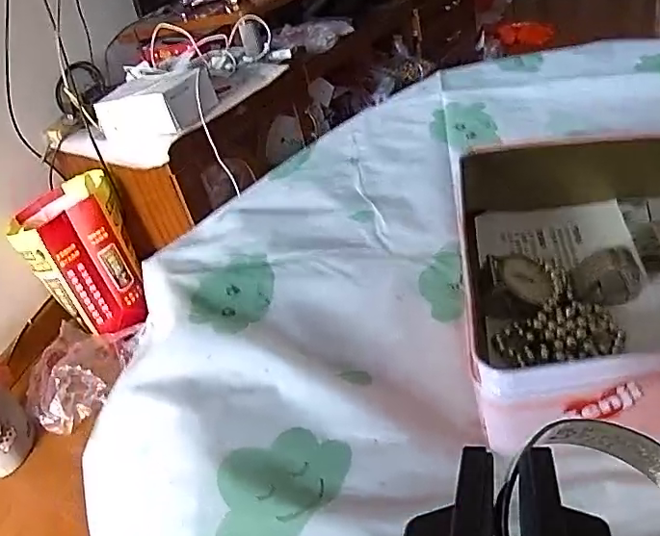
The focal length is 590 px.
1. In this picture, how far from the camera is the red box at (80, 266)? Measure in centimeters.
122.8 centimetres
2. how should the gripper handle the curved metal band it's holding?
keep a gentle but steady grip so the thin band doesn't bend or slip out.
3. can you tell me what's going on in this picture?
a gripper holds a curved band over a table with a white patterned cloth, next to an open tin with a beaded item and a watch-like thing inside, with a messy wooden cabinet and a red and yellow bag in the background.
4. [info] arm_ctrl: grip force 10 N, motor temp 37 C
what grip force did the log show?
10 N
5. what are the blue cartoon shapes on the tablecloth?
the cartoon shapes are green, not blue, and they look like puffy clouds or trees, some with little faces.
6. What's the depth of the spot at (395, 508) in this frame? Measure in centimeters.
19.1 centimetres
